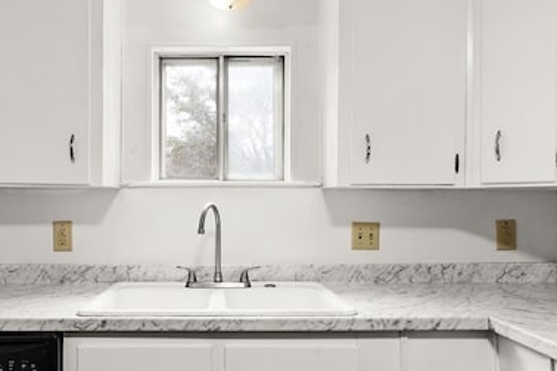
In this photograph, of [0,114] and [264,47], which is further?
[264,47]

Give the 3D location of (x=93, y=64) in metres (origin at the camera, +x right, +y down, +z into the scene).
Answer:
(-0.60, -0.40, 1.98)

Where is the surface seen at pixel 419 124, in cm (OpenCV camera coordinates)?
(46, -20, 208)

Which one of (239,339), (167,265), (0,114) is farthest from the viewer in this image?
(167,265)

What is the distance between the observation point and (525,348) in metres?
1.57

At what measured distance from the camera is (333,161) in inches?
84.0

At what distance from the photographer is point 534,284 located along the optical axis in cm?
240

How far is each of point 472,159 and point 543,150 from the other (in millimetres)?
210

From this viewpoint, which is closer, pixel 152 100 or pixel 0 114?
pixel 0 114

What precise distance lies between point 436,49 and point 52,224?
1.50 m

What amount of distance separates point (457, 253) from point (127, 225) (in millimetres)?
1272

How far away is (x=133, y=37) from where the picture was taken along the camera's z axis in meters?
2.33

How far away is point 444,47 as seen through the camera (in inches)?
82.0

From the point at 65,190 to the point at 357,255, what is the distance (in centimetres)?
114

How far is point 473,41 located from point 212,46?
0.92m

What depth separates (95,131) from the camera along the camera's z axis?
6.49 ft

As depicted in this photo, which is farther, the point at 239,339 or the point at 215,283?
the point at 215,283

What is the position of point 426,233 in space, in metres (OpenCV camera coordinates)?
(0.56, 0.19, 2.41)

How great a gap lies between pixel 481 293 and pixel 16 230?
170cm

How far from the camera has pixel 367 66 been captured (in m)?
2.07

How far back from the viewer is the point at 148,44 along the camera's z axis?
234 centimetres

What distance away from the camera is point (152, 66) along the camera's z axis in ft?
7.67

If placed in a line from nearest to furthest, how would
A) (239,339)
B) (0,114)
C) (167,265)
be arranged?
(239,339), (0,114), (167,265)
